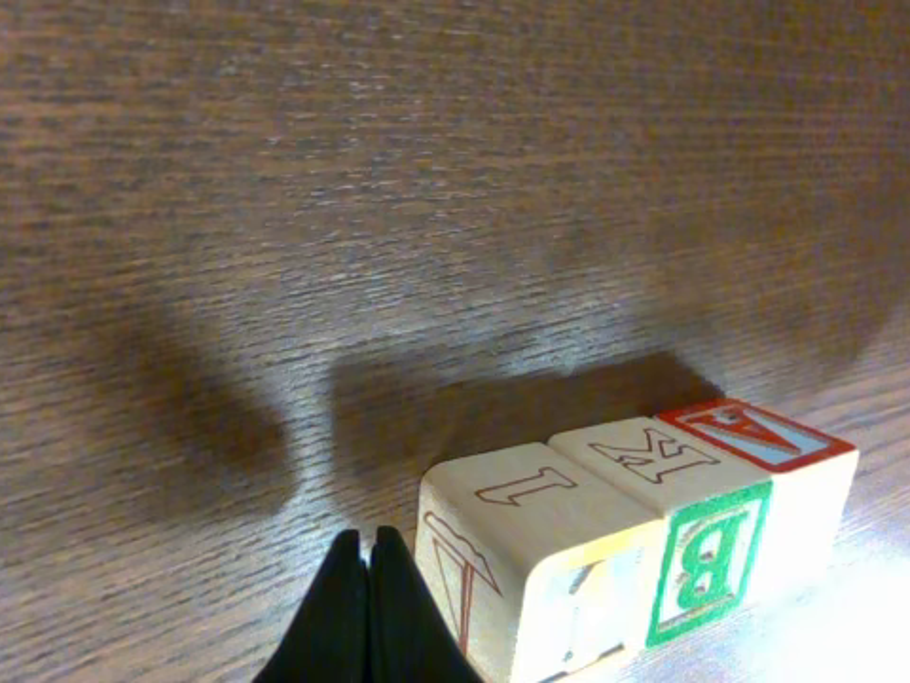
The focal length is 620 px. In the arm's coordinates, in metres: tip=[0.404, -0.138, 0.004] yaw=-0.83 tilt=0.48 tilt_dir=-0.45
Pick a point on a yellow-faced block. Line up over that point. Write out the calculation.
Yellow-faced block: at (518, 556)
Going straight down, the gripper lands at: (331, 511)
Gap right in the image ≈ 0.020 m
Gap up in the image ≈ 0.002 m
Image right, in the arm's axes = (cos(yaw), sin(yaw)) = (cos(-0.83), sin(-0.83)) = (0.675, -0.738)
Image up, in the arm's axes = (-sin(yaw), cos(yaw)) = (0.738, 0.675)
Move = gap right · image right + gap up · image up = 0.020 · (0.675, -0.738) + 0.002 · (0.738, 0.675) = (0.015, -0.013) m
Goal = tip + move = (0.404, -0.138) + (0.015, -0.013) = (0.419, -0.151) m
Distance to move = √(0.015² + (-0.013)²) = 0.01985 m
Lined up before moving (within 0.02 m)? 0.01985 < 0.02, so yes
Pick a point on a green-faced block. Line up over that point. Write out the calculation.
Green-faced block: at (708, 558)
Going straight down, the gripper lands at: (331, 511)
Gap right in the image ≈ 0.063 m
Gap up in the image ≈ -0.009 m
Image right, in the arm's axes = (cos(yaw), sin(yaw)) = (cos(-0.83), sin(-0.83)) = (0.675, -0.738)
Image up, in the arm's axes = (-sin(yaw), cos(yaw)) = (0.738, 0.675)
Move = gap right · image right + gap up · image up = 0.063 · (0.675, -0.738) + (-0.009) · (0.738, 0.675) = (0.036, -0.053) m
Goal = tip + move = (0.404, -0.138) + (0.036, -0.053) = (0.440, -0.191) m
Distance to move = √(0.036² + (-0.053)²) = 0.064 m
Lined up before moving (within 0.02 m)? 0.064 ≥ 0.02, so no
